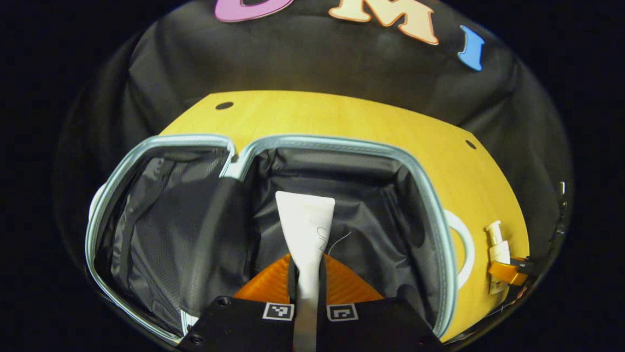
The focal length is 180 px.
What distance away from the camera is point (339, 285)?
3.35 inches

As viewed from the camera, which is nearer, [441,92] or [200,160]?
[200,160]

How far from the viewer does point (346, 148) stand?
8.17 inches

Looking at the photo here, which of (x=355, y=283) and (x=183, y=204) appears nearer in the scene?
(x=355, y=283)

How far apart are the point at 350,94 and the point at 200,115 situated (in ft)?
1.570

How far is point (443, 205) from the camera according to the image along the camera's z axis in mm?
250

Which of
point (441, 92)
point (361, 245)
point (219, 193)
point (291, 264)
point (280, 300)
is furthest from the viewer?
point (441, 92)

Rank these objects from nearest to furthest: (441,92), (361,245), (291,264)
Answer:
(291,264)
(361,245)
(441,92)

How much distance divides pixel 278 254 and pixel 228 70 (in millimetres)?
628

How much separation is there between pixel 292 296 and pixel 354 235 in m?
0.140

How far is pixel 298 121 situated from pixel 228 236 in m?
0.329

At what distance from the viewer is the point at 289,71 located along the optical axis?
0.462m

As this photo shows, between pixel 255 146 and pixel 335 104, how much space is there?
1.233ft

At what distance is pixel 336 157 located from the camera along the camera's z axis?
8.38 inches

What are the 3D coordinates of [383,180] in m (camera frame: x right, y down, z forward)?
(0.100, 0.006, 0.233)

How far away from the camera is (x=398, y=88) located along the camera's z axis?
472 millimetres

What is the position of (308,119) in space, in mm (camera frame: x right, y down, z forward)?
(-8, -155, 402)

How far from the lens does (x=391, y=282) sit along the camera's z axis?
157 mm

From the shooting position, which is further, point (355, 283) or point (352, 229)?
point (352, 229)

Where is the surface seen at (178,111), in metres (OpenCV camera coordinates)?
(-0.578, -0.333, 0.547)

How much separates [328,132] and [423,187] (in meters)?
0.245

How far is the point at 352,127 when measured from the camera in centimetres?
39.2

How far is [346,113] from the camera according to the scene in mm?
442
